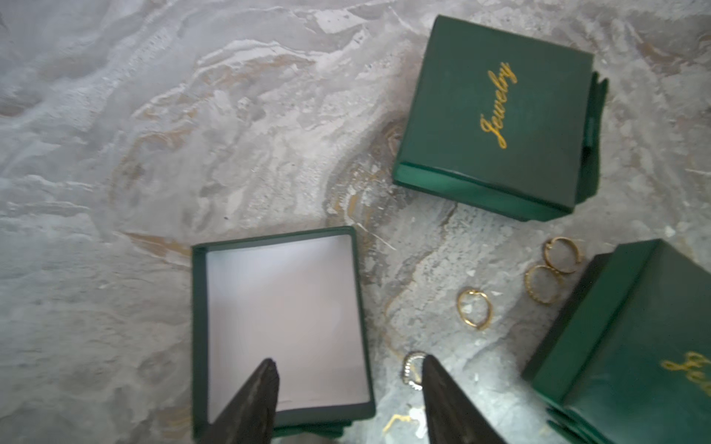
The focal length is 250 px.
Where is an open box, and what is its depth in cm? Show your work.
Position in the image: (281, 322)
Edge pixels: (192, 349), (364, 329)
Size in the image = √((364 - 192)² + (349 - 329)²) = 173 px
Physical size ≈ 9.4 cm
Depth = focal length × physical size / size in the image = 250 × 9.4 / 173 = 13.6 cm
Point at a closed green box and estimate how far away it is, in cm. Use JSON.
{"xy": [635, 346], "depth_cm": 10.4}
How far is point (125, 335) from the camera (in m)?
0.139
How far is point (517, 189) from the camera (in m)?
0.115
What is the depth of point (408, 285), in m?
0.142
